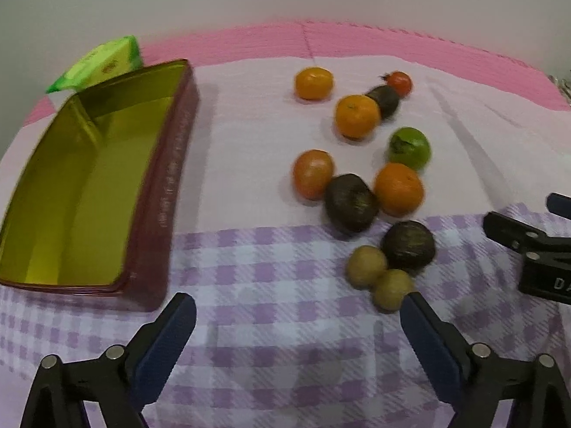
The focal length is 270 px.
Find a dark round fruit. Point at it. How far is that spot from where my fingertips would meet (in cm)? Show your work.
Where the fingertips would meet: pixel (299, 290), depth ~ 13.1 cm
Dark round fruit: pixel (352, 206), depth ~ 16.3 cm
Forward = object depth - fingertip depth = 16.3 - 13.1 = 3.2 cm
Right of the fingertips ~ 3.3 cm
Down from the fingertips ~ -4.4 cm
Total distance = sqrt(forward**2 + right**2 + down**2) = sqrt(3.2**2 + 3.3**2 + (-4.4)**2) = 6.4 cm
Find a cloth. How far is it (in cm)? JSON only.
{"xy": [292, 386], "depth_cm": 13.2}
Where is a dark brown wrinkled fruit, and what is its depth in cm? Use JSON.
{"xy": [386, 96], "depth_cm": 22.3}
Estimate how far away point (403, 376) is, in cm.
13.4
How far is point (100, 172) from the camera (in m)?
0.21
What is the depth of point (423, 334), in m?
0.08
